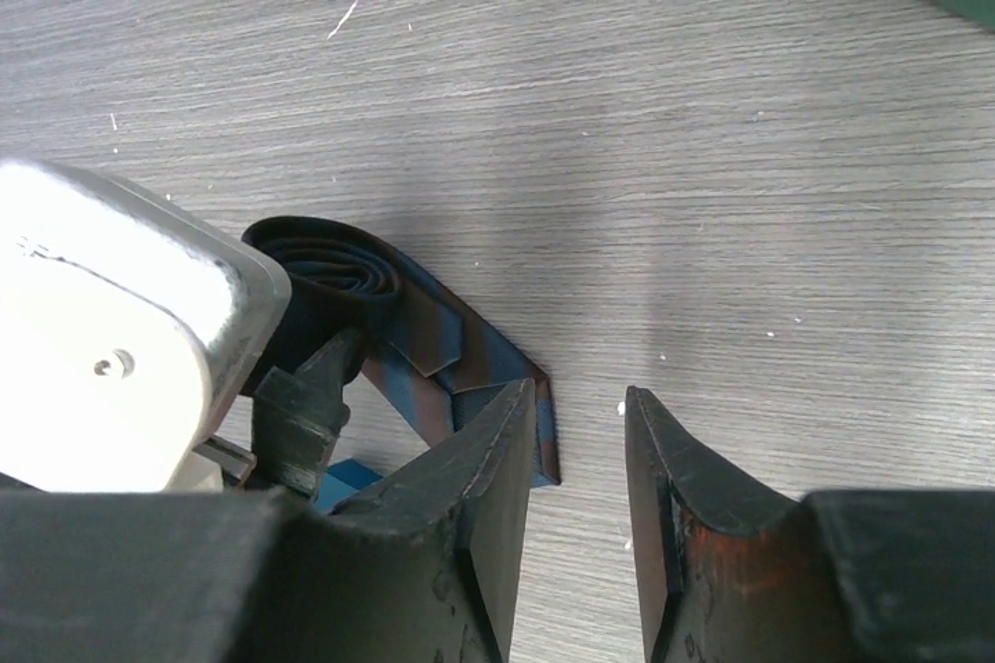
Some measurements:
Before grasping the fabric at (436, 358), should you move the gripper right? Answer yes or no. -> No.
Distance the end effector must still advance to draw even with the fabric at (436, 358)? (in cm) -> 8.4 cm.
